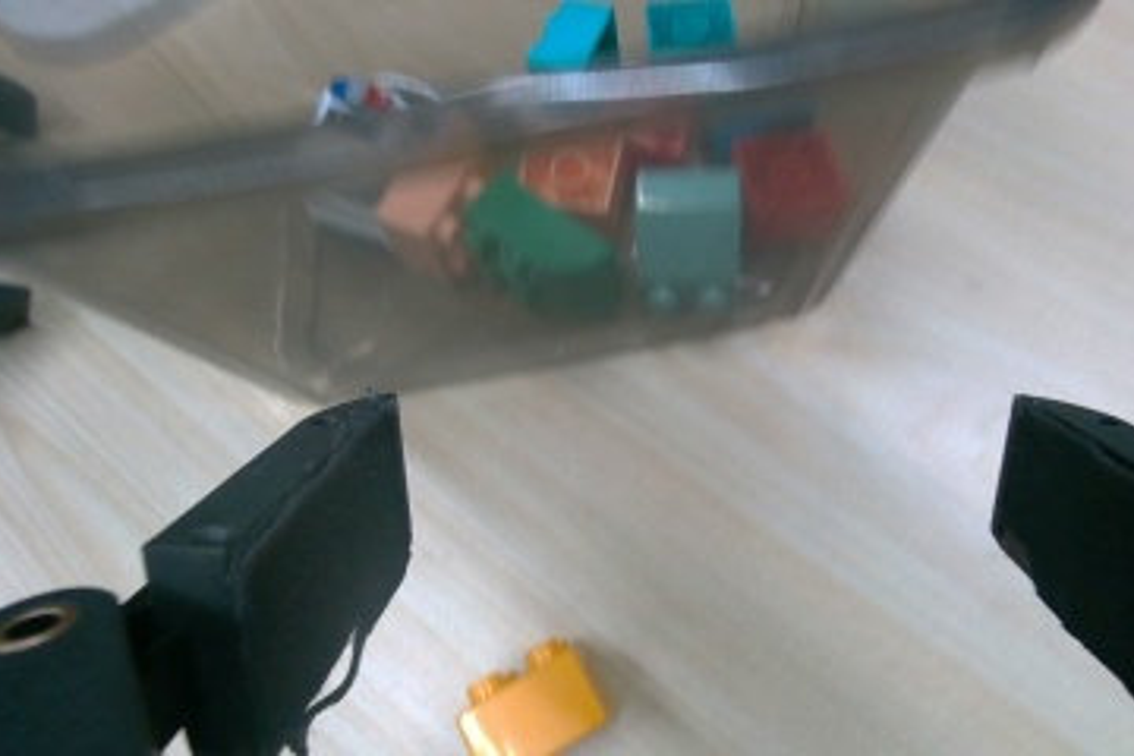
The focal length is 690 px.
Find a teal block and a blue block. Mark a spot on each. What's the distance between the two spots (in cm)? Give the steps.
Teal block: pixel (685, 212), depth ≈ 14.7 cm
Blue block: pixel (581, 39), depth ≈ 23.5 cm
Difference across the image ≈ 8.6 cm
Depth difference = 23.5 − 14.7 = 8.8 cm
Straight-line distance = √(difference across the image² + depth difference²) = √(8.6² + 8.8²) = 12.3 cm
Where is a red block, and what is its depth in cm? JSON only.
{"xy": [792, 181], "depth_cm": 14.8}
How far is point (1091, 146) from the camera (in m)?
0.251
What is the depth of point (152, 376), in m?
0.237
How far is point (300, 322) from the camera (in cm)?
16.1
